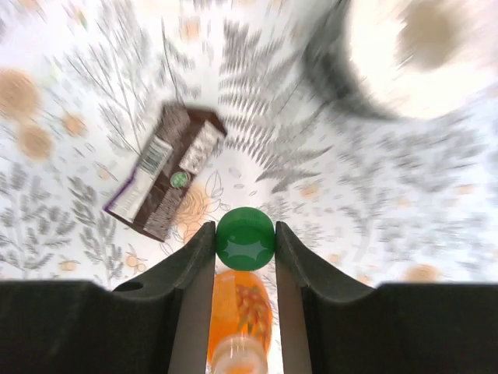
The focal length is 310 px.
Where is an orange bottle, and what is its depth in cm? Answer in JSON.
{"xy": [241, 311], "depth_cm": 24.6}
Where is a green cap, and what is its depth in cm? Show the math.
Location: (244, 233)
Edge pixels: (245, 207), (245, 270)
Apparent size = 270 - 207 = 63 px
True size ≈ 2.9 cm
Distance = focal length · true size / apparent size = 310 · 2.9 / 63 = 14.3 cm
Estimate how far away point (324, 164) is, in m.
0.294
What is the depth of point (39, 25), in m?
0.250
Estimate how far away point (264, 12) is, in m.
0.261
